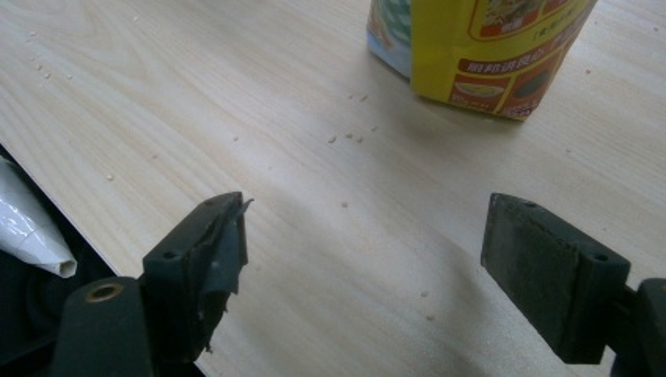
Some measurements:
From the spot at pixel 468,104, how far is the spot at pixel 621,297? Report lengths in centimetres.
8.7 cm
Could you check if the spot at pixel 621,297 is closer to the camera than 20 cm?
yes
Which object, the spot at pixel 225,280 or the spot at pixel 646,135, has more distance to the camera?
the spot at pixel 646,135
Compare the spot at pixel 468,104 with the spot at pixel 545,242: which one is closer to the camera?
the spot at pixel 545,242
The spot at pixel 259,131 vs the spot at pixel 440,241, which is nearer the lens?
the spot at pixel 440,241
